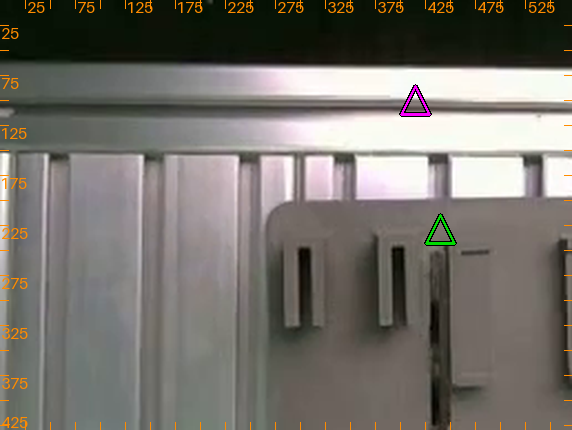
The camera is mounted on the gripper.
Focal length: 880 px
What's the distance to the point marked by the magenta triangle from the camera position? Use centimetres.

36.3

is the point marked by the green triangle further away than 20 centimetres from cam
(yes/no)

Yes

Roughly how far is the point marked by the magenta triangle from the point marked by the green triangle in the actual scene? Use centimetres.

5.5

